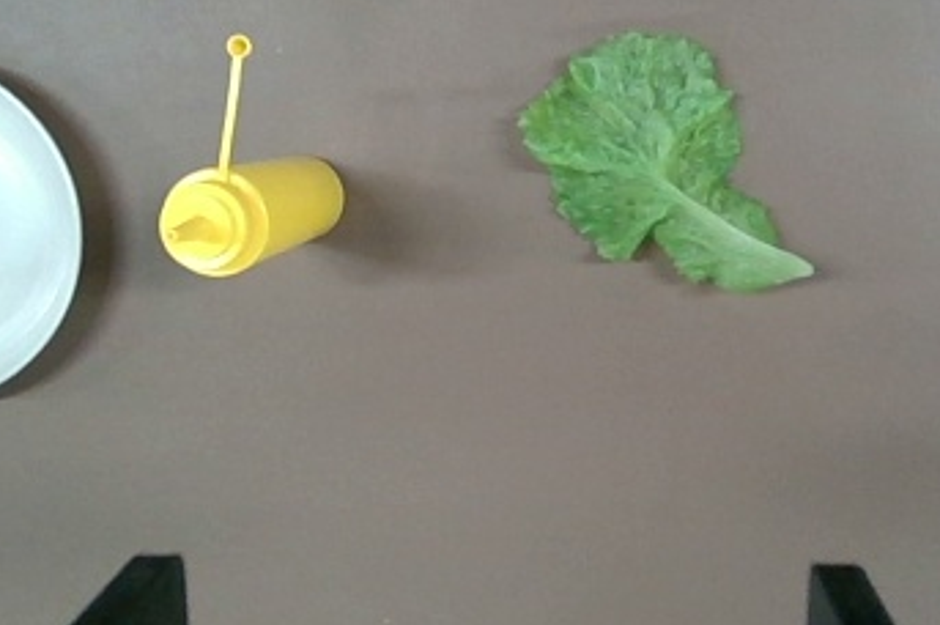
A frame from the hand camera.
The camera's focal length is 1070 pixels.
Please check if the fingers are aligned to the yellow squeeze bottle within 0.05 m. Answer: nope
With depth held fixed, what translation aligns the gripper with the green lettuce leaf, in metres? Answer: You'd go 0.045 m right and 0.050 m up.
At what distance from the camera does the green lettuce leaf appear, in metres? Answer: It's about 0.575 m away.
